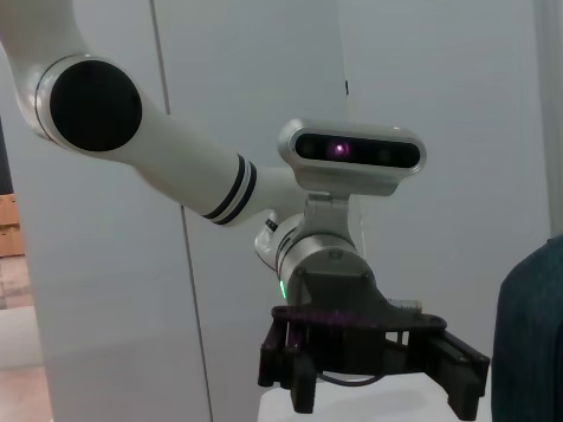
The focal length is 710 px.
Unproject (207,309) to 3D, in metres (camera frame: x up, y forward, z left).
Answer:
(-0.221, 1.603, 0.166)

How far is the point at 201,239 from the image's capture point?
5.189ft

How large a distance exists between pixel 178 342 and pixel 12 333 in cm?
298.4

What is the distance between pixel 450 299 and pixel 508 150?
12.93 inches

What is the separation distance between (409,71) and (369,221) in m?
0.315

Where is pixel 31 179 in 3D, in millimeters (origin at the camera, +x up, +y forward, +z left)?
(71, 1621, 558)

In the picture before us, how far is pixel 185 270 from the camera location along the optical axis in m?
1.599

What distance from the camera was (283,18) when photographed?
1482mm

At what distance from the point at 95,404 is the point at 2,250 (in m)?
4.290

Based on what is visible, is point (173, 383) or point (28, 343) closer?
point (173, 383)

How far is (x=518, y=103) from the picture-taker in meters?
1.368

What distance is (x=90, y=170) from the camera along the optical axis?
1.599m

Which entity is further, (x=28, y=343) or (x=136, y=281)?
(x=28, y=343)

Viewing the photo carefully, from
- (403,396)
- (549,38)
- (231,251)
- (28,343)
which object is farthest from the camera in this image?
(28,343)

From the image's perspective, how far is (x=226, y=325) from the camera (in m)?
1.606

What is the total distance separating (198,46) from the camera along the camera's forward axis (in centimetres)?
151.8

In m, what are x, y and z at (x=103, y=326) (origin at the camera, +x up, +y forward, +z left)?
(-0.267, 1.649, 0.409)

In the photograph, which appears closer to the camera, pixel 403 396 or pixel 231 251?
pixel 403 396

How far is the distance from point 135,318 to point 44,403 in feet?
5.496

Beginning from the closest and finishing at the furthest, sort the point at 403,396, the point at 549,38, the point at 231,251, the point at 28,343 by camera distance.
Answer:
the point at 403,396 → the point at 549,38 → the point at 231,251 → the point at 28,343

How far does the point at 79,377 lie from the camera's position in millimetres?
1679

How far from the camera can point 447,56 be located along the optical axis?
1.389m

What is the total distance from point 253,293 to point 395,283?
315 millimetres
